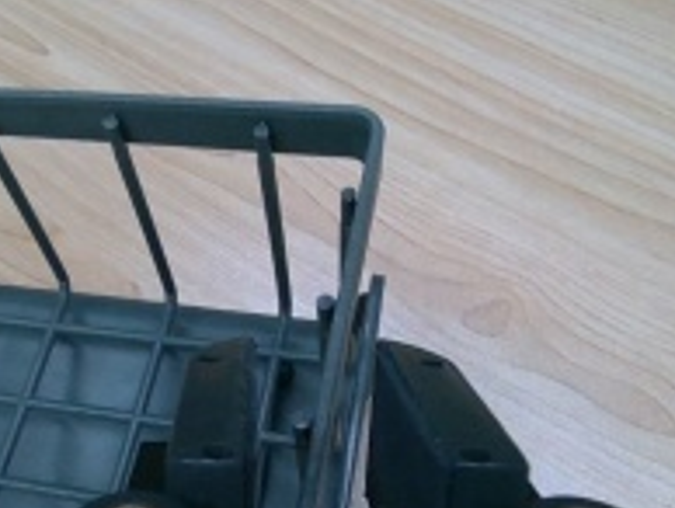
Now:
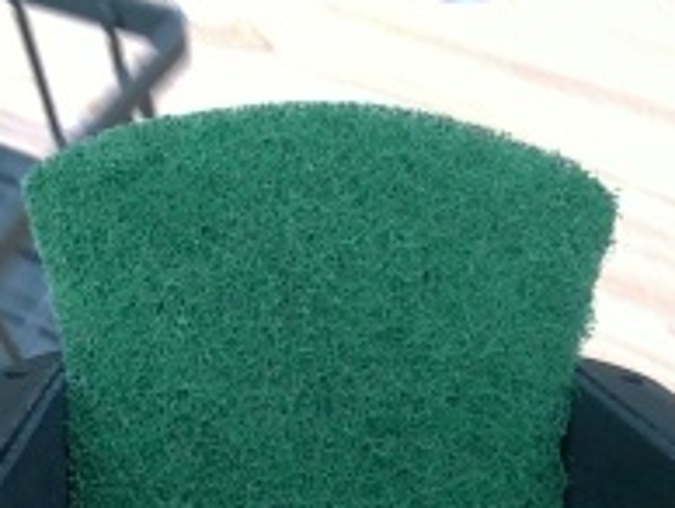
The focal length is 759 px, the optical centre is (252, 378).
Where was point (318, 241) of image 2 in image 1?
out of view
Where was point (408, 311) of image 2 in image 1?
out of view
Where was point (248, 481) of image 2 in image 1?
out of view
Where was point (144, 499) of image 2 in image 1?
out of view
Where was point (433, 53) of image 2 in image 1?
out of view
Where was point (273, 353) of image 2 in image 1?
out of view
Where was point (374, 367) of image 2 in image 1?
out of view
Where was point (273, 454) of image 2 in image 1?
out of view
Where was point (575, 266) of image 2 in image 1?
out of view
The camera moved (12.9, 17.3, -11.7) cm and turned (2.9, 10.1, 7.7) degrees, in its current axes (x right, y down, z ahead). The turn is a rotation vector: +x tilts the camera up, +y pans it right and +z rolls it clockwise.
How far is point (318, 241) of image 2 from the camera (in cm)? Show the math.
Match in image 1: out of view, so can't triangulate
Estimated depth ~ 7.8 cm
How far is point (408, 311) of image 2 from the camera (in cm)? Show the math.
Match in image 1: out of view, so can't triangulate
Estimated depth ~ 7.8 cm
